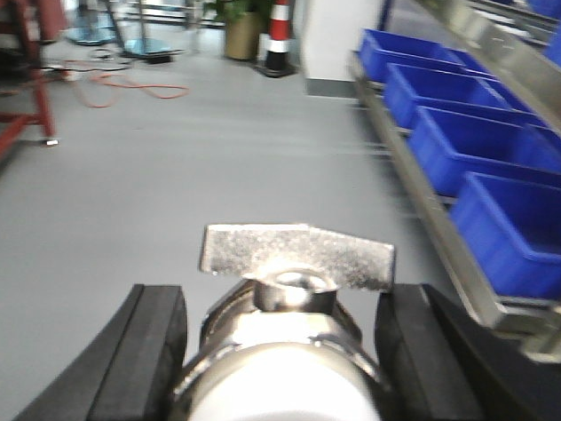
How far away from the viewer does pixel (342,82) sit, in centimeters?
approximately 274.1cm
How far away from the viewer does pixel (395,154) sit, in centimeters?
approximately 179.1cm
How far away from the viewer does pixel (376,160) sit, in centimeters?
approximately 228.9cm
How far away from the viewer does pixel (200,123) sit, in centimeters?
approximately 237.4cm
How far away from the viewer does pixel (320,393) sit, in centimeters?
approximately 9.7cm
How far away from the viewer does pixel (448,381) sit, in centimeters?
approximately 9.7cm
